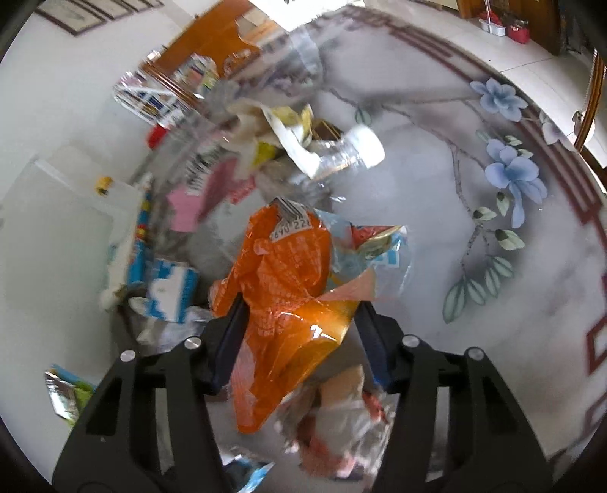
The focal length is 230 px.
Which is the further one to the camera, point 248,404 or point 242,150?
point 242,150

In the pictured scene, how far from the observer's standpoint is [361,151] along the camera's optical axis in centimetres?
15.1

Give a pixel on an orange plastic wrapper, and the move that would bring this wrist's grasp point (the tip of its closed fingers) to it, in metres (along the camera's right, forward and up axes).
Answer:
[288,288], offset (-0.007, -0.032, 0.015)

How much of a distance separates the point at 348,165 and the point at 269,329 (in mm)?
117

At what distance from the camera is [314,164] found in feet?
0.486

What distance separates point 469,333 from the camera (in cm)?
11.1

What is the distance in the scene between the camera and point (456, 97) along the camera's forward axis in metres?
0.158

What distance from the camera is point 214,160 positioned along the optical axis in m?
0.203

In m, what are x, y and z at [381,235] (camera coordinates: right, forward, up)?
(0.036, 0.103, 0.001)

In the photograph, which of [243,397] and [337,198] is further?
[337,198]

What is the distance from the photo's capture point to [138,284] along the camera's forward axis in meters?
0.352

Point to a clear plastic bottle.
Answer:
[341,155]

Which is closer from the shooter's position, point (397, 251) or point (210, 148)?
point (397, 251)

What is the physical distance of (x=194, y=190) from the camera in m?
0.189

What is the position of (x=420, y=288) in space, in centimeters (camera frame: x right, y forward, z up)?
(7.9, 13.9, -3.3)

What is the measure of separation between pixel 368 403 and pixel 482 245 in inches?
4.86

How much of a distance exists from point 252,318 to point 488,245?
6.01 inches

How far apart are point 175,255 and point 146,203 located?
0.746 feet

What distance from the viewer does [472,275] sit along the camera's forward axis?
4.77 inches
